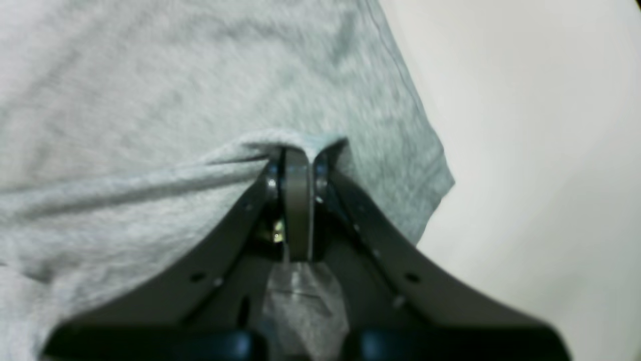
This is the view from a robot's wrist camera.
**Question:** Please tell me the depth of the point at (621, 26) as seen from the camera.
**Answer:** approx. 20 centimetres

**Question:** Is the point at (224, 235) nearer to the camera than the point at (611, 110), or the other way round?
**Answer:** the point at (224, 235)

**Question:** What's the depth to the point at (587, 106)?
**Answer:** approx. 19 centimetres

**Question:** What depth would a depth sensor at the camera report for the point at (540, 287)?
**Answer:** approx. 17 centimetres

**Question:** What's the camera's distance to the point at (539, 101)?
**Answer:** approx. 19 centimetres

